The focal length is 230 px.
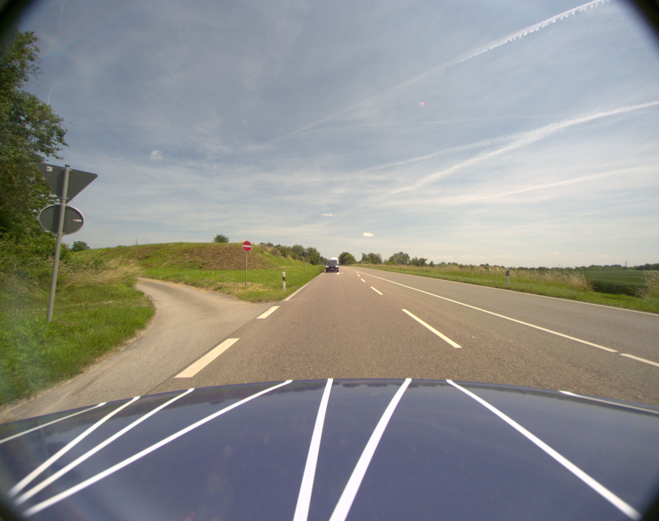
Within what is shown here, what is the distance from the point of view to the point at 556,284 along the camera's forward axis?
37.1 ft

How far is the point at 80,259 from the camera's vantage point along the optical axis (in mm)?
12302

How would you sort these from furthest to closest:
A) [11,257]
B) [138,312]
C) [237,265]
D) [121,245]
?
1. [121,245]
2. [237,265]
3. [11,257]
4. [138,312]

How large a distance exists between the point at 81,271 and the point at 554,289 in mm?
21716

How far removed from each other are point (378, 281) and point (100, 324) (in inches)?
573

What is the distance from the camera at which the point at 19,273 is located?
7135 millimetres

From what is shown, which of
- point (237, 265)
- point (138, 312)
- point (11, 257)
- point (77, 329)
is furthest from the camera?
point (237, 265)

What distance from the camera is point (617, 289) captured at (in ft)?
51.1

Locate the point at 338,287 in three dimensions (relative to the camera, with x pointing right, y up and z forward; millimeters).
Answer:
(468, -1490, 14481)

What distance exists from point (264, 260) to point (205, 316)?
21499 millimetres

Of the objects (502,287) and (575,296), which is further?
(502,287)

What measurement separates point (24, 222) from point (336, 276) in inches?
824

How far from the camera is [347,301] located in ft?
30.6

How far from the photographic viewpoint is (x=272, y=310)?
7.96 m

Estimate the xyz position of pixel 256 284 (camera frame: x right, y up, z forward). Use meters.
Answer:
(-4.67, -1.31, 14.53)

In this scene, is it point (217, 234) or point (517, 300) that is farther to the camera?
point (217, 234)

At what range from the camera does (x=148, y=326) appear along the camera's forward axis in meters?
6.40

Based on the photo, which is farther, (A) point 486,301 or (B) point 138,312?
(A) point 486,301

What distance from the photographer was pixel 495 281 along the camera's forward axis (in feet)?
48.6

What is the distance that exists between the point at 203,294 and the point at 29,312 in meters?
5.73

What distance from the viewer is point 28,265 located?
24.5 ft

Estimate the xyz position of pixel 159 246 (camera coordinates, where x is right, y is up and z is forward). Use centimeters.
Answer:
(-2217, 216, 3000)

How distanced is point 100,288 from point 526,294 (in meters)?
18.0
